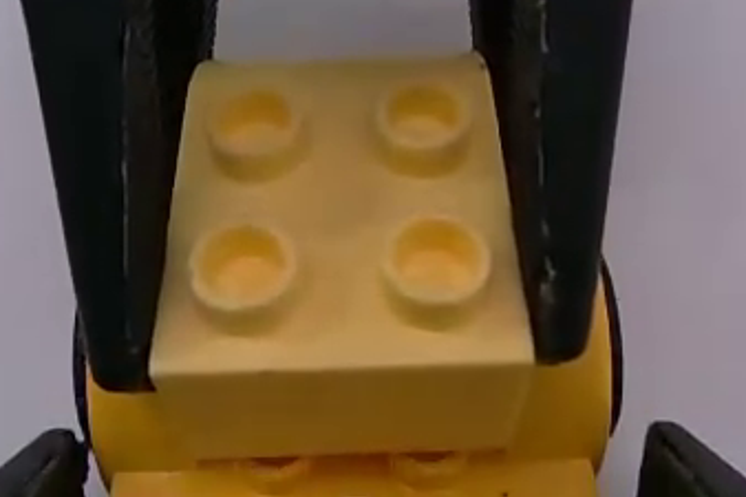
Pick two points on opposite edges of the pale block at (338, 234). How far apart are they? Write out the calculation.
True size ≈ 4.0 cm
Endpoints: (333, 60), (345, 451)
Apparent size = √((345 − 333)² + (451 − 60)²) = 391 px
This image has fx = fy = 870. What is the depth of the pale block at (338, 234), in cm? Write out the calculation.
Distance from the camera = focal length × true size / apparent size = 870 × 4.0 / 391 = 8.9 cm
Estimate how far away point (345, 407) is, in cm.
7.9
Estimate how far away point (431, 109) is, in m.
0.091
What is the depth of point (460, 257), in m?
0.079
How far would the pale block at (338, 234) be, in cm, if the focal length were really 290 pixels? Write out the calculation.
Distance from the camera = focal length × true size / apparent size = 290 × 4.0 / 391 = 3.0 cm
